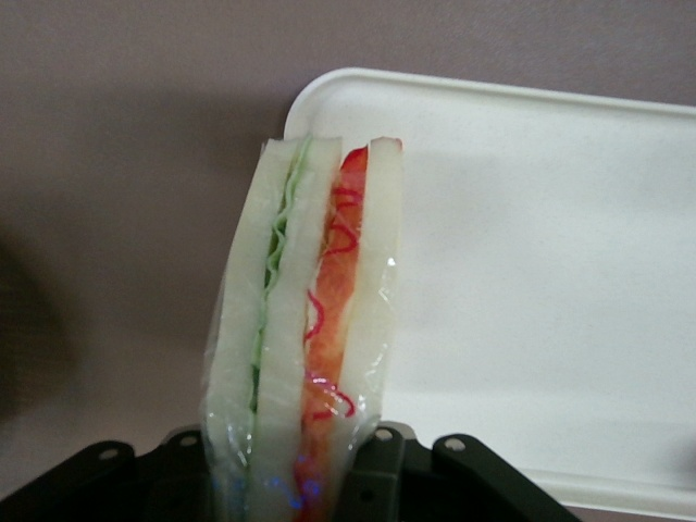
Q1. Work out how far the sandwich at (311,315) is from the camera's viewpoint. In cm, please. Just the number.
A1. 11.2

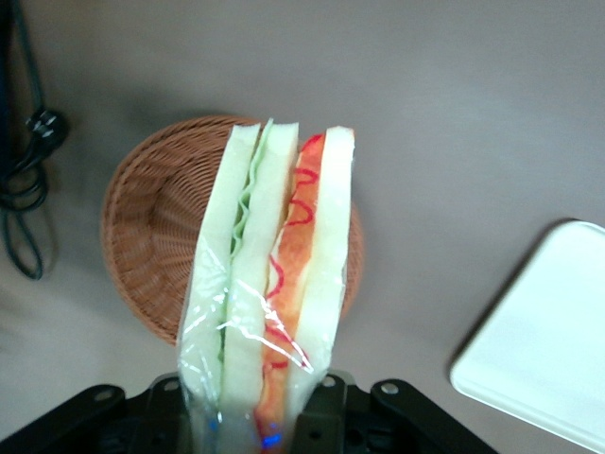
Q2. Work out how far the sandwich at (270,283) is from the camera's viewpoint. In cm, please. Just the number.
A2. 11.6

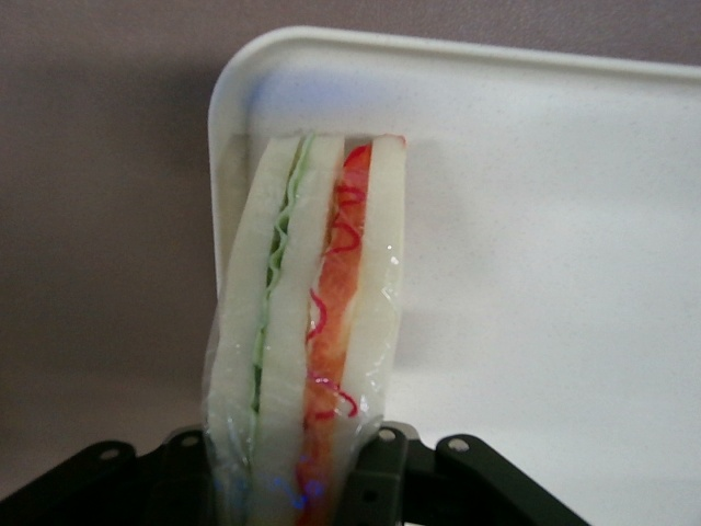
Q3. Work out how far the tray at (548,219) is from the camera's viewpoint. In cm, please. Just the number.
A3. 17.1

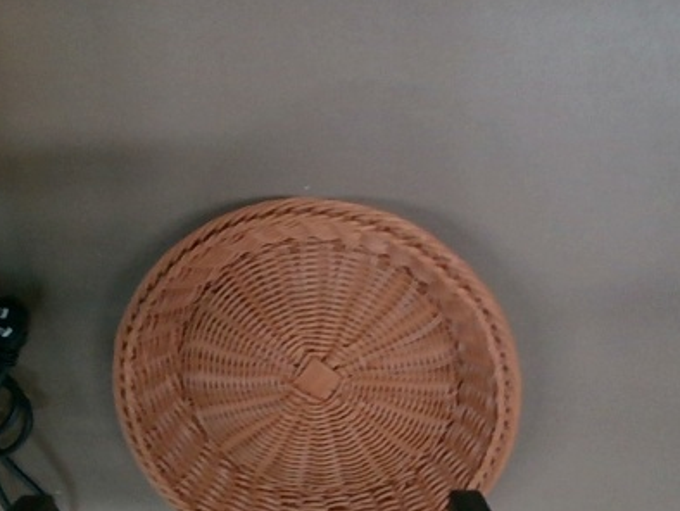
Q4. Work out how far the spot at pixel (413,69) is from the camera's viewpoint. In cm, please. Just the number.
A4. 46.7

